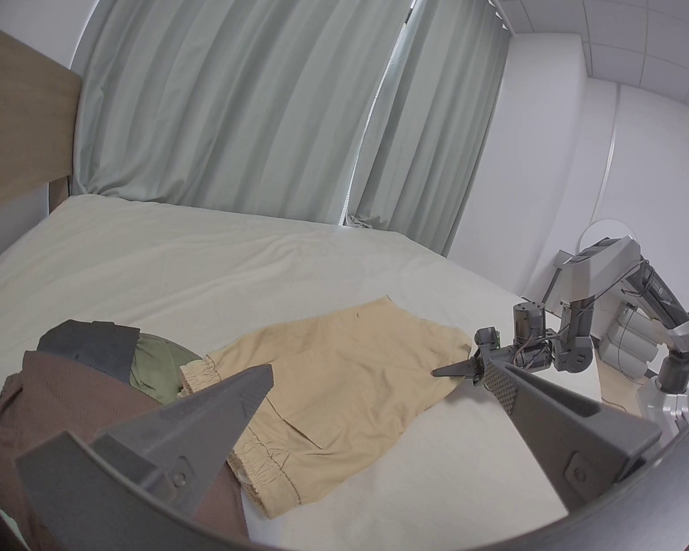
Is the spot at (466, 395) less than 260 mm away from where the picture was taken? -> No.
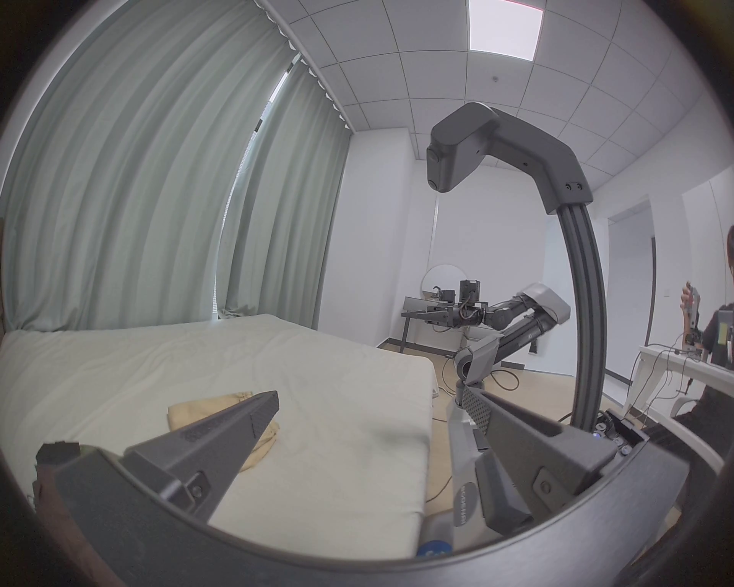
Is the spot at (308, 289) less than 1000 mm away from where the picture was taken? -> No.
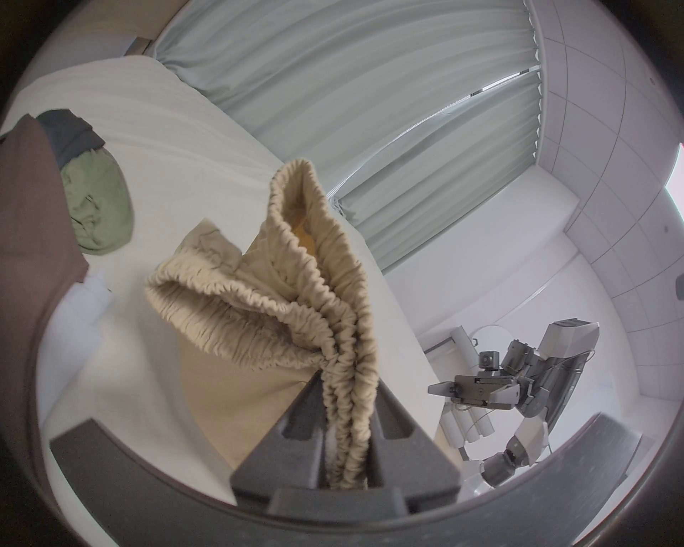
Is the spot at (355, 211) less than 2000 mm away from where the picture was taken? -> Yes.
